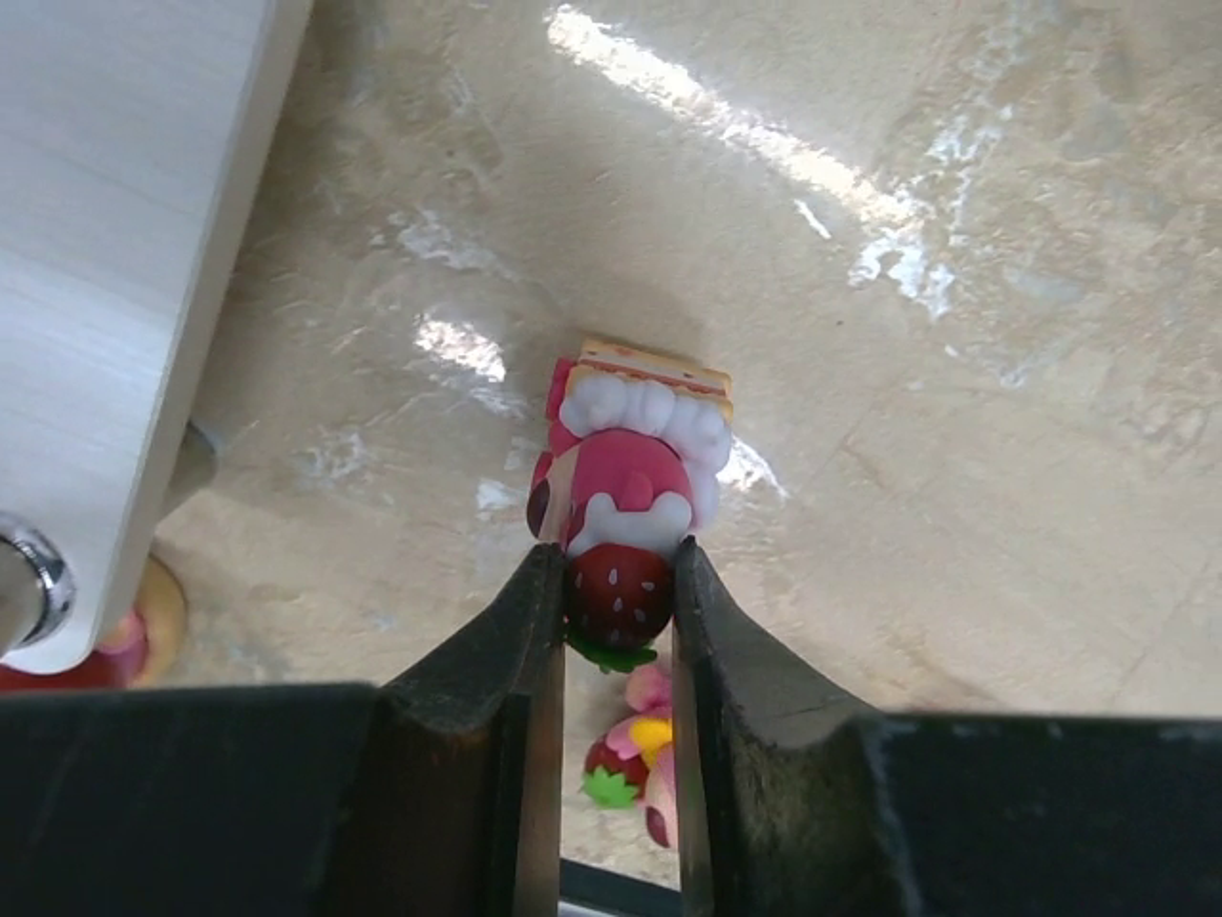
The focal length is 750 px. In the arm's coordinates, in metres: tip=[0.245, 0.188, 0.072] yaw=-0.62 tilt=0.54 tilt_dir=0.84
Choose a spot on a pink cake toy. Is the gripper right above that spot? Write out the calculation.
Pink cake toy: at (638, 449)
Where the gripper would land: (619, 560)
Gap right in the picture ≈ 0.004 m
Gap up in the picture ≈ 0.020 m
Picture right, in the arm's axes = (cos(yaw), sin(yaw)) = (cos(-0.62), sin(-0.62)) = (0.814, -0.581)
Picture up, in the arm's axes = (-sin(yaw), cos(yaw)) = (0.581, 0.814)
Move = gap right × picture right + gap up × picture up = 0.004 × (0.814, -0.581) + 0.020 × (0.581, 0.814) = (0.015, 0.014) m
Goal = tip + move = (0.245, 0.188) + (0.015, 0.014) = (0.260, 0.202) m
Length of the move = √(0.015² + 0.014²) = 0.021 m
Lined up (within 0.02 m)? 0.021 ≥ 0.02, so no
